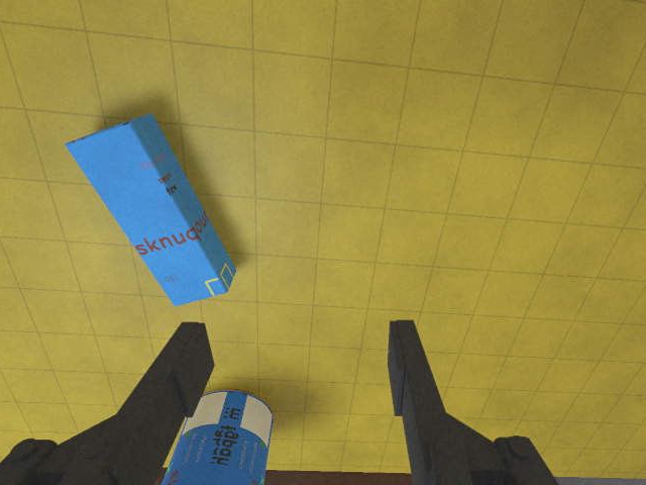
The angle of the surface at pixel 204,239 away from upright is 1°.
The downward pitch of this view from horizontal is 61°.
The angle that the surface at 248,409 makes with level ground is 90°.
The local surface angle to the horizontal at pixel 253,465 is 90°.
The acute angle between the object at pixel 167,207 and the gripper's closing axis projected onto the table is 74°.
